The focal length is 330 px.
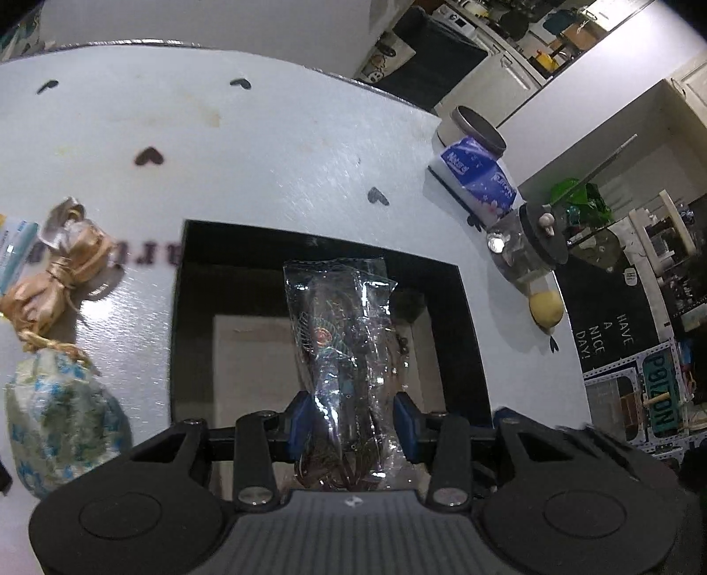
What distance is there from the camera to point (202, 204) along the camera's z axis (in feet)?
0.775

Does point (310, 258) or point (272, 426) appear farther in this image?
point (310, 258)

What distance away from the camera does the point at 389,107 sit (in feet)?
1.429

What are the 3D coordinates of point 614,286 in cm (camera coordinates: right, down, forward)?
(119.7, -16.4, 114.3)

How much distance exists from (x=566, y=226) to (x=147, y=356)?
187.3 centimetres

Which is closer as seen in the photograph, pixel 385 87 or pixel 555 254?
pixel 555 254

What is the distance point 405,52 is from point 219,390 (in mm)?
1230

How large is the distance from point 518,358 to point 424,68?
1150mm

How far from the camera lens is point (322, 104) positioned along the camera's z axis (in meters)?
0.358

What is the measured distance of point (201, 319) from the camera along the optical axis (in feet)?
0.674

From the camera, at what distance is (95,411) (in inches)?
5.11

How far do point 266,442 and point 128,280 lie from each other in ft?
0.592

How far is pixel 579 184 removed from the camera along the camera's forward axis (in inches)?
49.25

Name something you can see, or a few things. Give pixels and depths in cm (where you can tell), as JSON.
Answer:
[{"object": "white counter", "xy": [265, 146], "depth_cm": 28.8}, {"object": "black lid", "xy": [538, 245], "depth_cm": 35.0}, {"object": "gold fabric pouch", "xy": [53, 279]}, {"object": "lemon", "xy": [546, 310], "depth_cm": 39.3}, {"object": "blue tissue pack", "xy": [482, 177], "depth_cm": 38.2}, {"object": "round tin", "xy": [477, 128], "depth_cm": 44.3}]

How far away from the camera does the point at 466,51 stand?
33.75 inches

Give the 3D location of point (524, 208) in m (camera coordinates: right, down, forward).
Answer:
(0.220, -0.146, 0.361)

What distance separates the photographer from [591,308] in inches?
49.41

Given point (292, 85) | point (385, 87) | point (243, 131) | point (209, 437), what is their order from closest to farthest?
1. point (209, 437)
2. point (243, 131)
3. point (292, 85)
4. point (385, 87)
